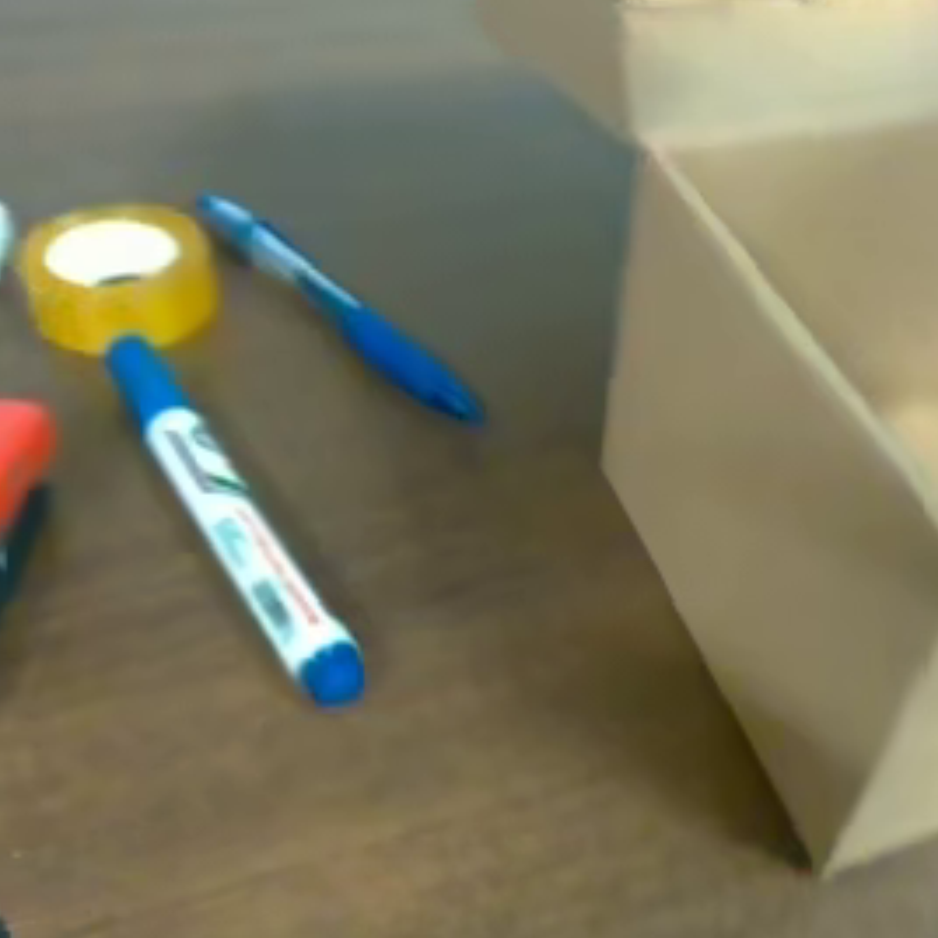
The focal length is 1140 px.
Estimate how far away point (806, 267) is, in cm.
29.5
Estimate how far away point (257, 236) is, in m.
0.371
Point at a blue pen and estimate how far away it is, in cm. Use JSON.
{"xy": [257, 243], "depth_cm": 37.0}
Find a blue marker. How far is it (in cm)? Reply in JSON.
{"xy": [320, 652], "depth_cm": 26.0}
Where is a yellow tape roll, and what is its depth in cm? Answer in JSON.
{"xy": [117, 264], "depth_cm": 34.0}
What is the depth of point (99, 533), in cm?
29.7
